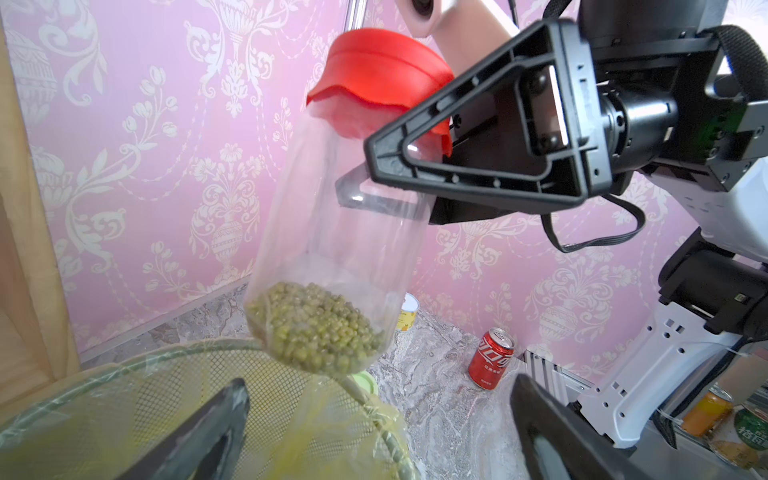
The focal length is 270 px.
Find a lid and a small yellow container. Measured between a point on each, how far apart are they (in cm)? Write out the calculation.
Lid: at (390, 71), depth ≈ 10.5 cm
Small yellow container: at (412, 311), depth ≈ 67.1 cm
Offset in the image plane ≈ 24.7 cm
Depth offset = 67.1 − 10.5 = 56.6 cm
Distance = √(offset in the image plane² + depth offset²) = √(24.7² + 56.6²) = 61.8 cm
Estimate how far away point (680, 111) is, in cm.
14.6
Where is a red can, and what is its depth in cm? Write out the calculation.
Pixel: (494, 352)
Edges: (479, 385), (504, 330)
Span in the image = √((504 − 479)² + (385 − 330)²) = 60 px
Actual span ≈ 12.5 cm
Distance from the camera = focal length × actual span ÷ span in the image = 270 × 12.5 ÷ 60 = 56.2 cm
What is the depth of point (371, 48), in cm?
10.5
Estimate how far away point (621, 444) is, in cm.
36.3
